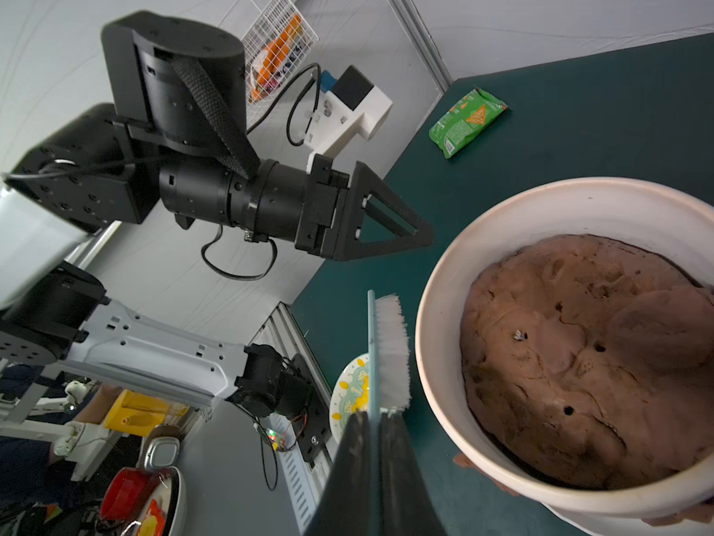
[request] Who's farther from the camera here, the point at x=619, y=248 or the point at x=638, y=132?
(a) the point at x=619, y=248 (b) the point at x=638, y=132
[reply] b
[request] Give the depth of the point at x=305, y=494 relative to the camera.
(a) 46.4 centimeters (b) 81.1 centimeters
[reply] a
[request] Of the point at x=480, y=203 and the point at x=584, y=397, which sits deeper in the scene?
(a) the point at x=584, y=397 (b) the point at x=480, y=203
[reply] b
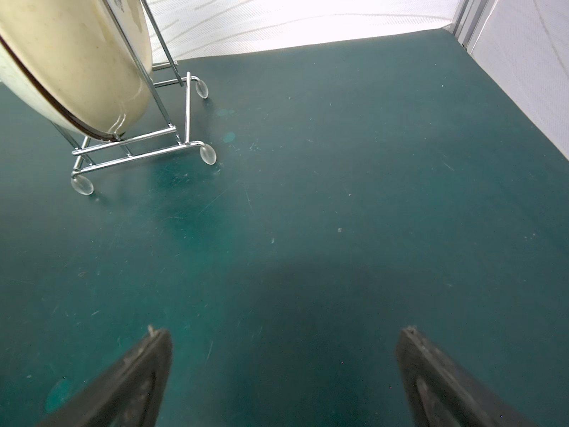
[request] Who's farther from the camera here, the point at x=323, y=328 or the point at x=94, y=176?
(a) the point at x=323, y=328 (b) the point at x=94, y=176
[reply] b
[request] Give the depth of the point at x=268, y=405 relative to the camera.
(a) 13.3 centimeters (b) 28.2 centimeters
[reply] a
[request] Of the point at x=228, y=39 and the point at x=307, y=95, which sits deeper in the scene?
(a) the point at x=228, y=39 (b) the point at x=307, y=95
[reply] a
